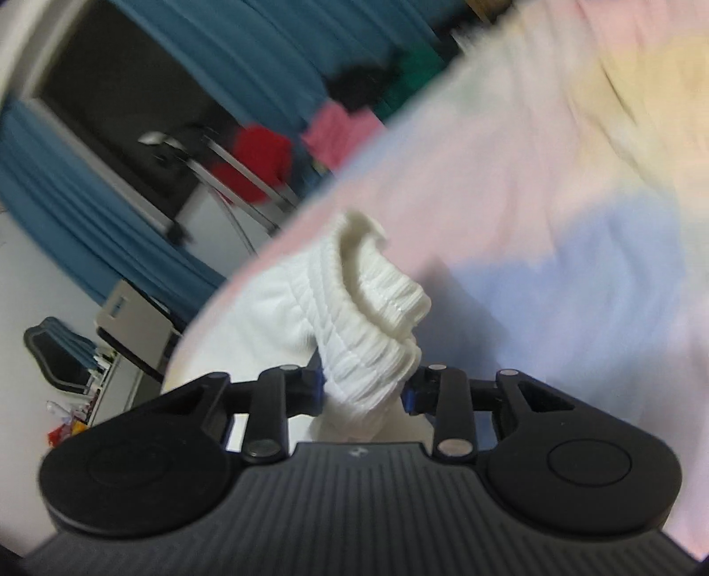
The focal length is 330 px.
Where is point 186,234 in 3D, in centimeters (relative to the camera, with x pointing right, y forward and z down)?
(-99.4, 168.9, -23.7)

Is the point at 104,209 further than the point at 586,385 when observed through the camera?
Yes

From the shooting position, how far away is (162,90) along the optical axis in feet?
4.339

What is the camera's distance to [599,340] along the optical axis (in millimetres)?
147

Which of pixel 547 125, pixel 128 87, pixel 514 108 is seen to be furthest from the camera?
pixel 128 87

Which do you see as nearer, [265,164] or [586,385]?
[586,385]

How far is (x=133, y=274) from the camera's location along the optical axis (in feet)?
5.360

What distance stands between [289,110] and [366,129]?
1.614ft

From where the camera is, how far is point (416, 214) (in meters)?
0.358

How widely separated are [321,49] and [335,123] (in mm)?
456

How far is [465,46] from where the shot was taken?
102.9 centimetres

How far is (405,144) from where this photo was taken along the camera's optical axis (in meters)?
0.475

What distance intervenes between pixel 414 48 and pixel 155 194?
5.176 ft

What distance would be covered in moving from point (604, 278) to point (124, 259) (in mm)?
2113

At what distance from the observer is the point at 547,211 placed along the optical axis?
225 mm

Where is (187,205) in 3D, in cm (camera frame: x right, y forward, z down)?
(-95.3, 161.6, -38.5)

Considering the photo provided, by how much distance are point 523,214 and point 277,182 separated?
120.5 centimetres

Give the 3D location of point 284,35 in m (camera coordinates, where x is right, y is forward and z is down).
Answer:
(-0.360, 1.217, -1.125)

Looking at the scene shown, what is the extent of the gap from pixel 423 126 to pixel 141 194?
1814 millimetres

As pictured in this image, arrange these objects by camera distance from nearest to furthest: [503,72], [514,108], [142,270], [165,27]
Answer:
[514,108], [503,72], [165,27], [142,270]

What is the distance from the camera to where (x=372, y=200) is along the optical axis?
0.446m

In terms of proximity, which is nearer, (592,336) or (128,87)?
(592,336)

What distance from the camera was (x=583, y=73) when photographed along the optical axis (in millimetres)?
278
